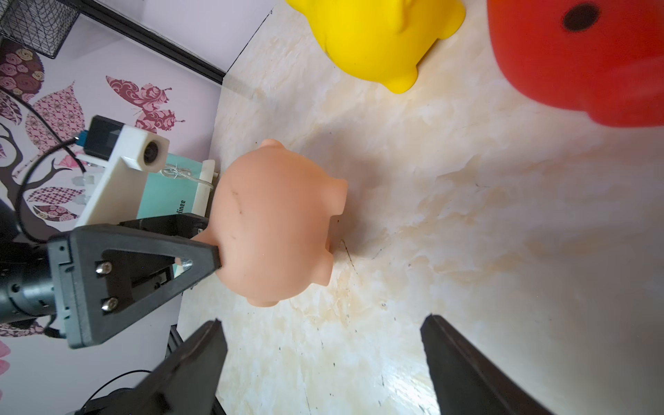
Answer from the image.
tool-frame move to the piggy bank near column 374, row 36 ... Right 1.3in, then up 4.3in, then forward 4.8in
